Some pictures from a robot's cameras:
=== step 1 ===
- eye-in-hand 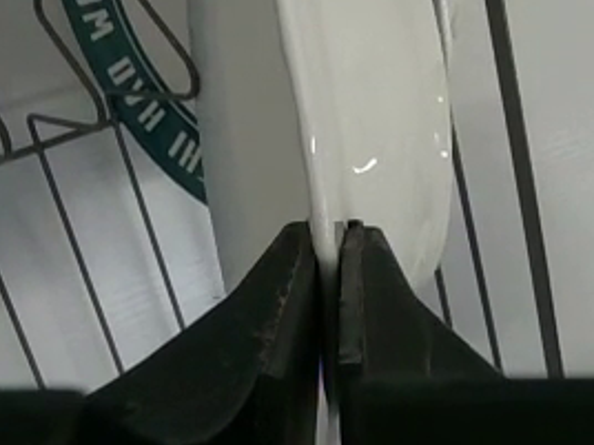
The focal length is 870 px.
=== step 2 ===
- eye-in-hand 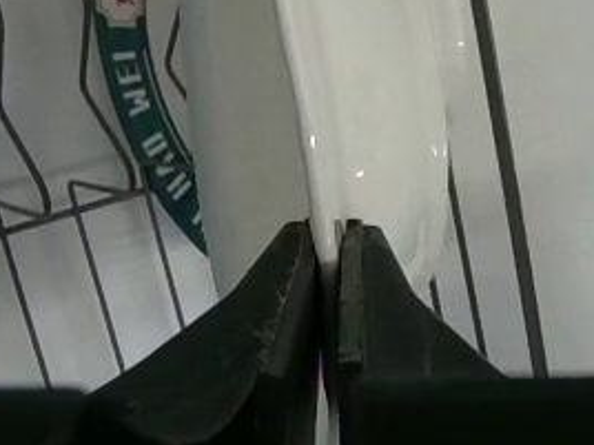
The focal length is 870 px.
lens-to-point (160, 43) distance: 37.2 centimeters
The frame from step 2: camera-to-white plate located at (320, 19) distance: 14.9 centimeters
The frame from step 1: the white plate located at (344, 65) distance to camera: 14.9 centimeters
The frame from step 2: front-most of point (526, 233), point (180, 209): Point (180, 209)
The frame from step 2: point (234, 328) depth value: 9.8 centimeters
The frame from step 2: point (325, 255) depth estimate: 12.8 centimeters
